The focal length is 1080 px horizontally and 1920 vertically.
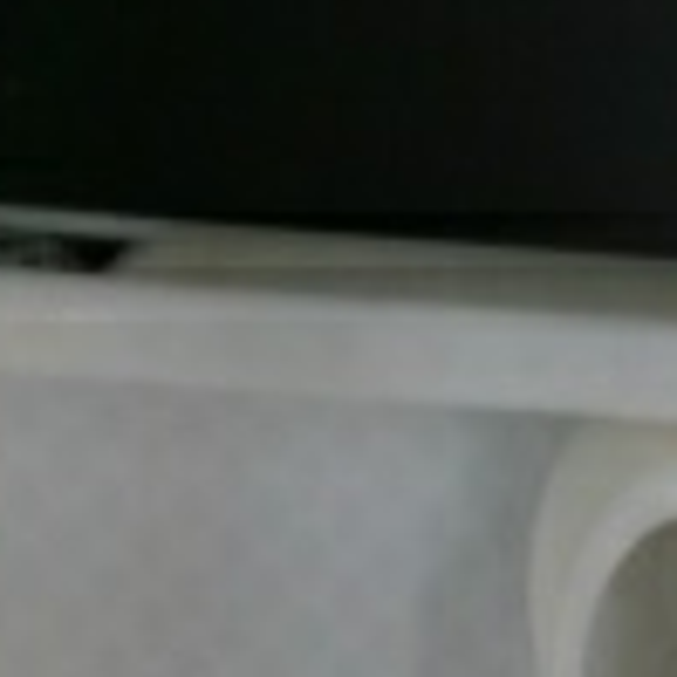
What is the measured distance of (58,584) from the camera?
0.523 feet

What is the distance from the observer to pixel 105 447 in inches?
6.18

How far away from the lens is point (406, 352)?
0.397ft

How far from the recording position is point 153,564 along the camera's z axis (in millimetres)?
158

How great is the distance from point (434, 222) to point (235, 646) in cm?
4.5

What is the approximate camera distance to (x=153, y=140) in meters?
0.155

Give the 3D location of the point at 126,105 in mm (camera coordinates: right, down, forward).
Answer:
(-29, -18, 155)

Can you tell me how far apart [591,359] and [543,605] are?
2.1cm

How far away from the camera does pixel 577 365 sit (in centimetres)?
12.2

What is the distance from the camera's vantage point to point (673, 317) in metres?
0.125

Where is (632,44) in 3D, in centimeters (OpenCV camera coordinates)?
(4.1, -2.3, 14.9)

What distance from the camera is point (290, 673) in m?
0.158

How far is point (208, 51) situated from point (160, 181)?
0.012 metres

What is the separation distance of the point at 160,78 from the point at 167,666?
0.047 meters

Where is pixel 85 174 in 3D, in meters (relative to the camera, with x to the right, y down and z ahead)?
(-0.035, -0.013, 0.156)

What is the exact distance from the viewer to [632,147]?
150 mm

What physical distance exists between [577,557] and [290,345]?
1.43 inches
